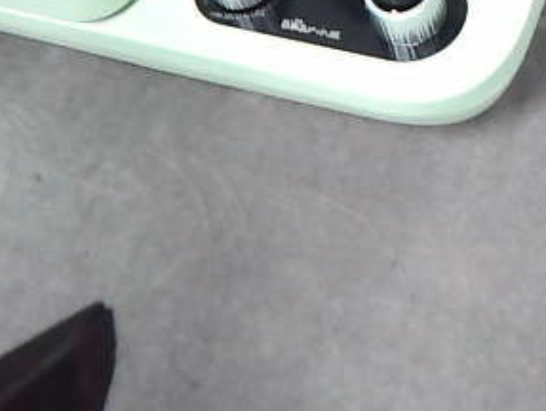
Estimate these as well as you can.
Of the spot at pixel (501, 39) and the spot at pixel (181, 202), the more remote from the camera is the spot at pixel (181, 202).
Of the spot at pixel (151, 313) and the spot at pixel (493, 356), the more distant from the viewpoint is the spot at pixel (151, 313).
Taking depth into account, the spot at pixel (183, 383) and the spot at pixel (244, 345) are 1.2 in apart.
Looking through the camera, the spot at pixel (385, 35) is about 14.2 in away.
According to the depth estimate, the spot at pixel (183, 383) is 15.6 in from the camera.
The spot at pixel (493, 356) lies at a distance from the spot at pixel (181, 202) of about 6.7 in.
